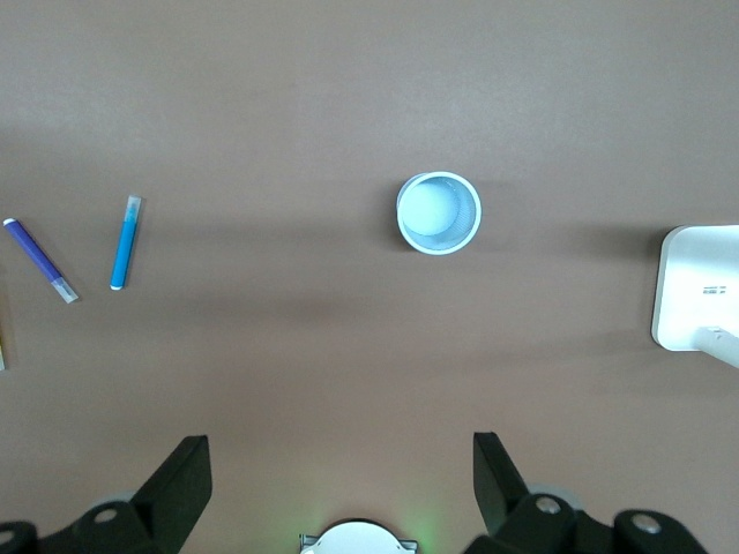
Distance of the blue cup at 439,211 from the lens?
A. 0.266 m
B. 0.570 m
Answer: B
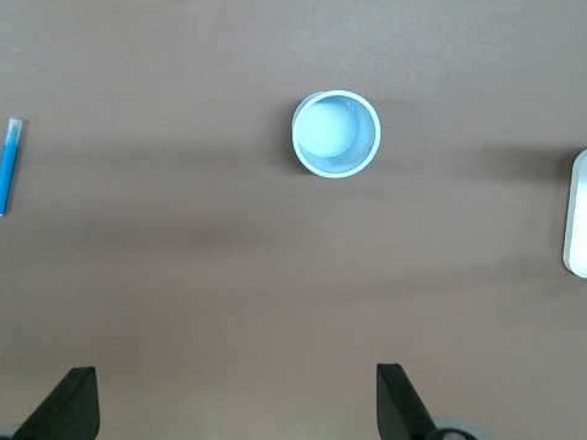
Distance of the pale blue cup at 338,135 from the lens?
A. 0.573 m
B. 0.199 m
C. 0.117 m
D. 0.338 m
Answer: A
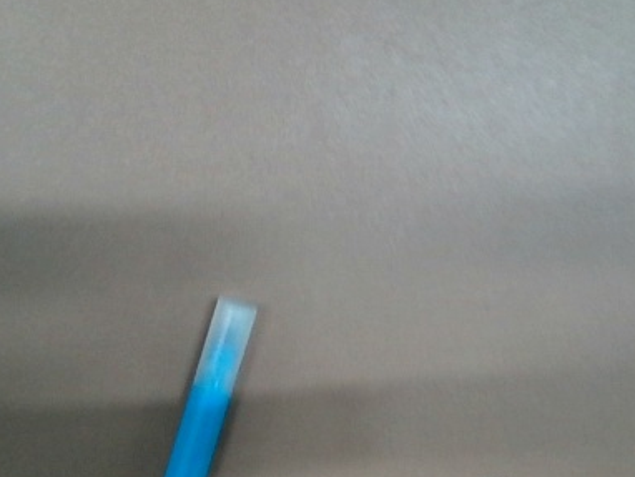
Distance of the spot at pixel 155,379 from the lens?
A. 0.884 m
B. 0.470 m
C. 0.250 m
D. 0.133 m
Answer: C
